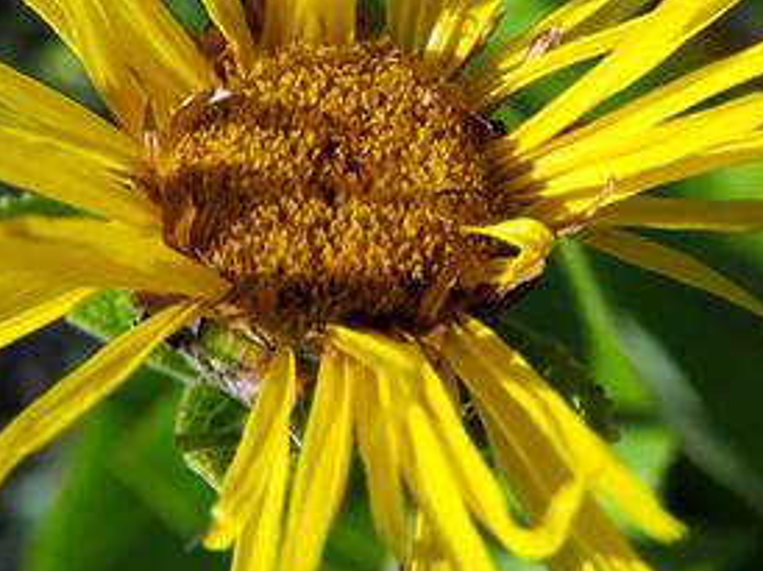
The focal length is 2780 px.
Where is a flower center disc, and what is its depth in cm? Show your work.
Position in the image: (329, 188)
Edges: (160, 154), (494, 218)
Size in the image = sqrt((494 - 160)**2 + (218 - 154)**2) = 340 px
Actual size ~ 2.3 cm
Depth = focal length * actual size / size in the image = 2780 * 2.3 / 340 = 18.8 cm
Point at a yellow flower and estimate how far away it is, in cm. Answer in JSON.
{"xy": [324, 193], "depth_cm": 18.5}
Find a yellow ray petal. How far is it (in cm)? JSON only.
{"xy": [252, 564], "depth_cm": 16.4}
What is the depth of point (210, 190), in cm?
18.3
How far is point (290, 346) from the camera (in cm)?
17.7
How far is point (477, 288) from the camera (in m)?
0.182
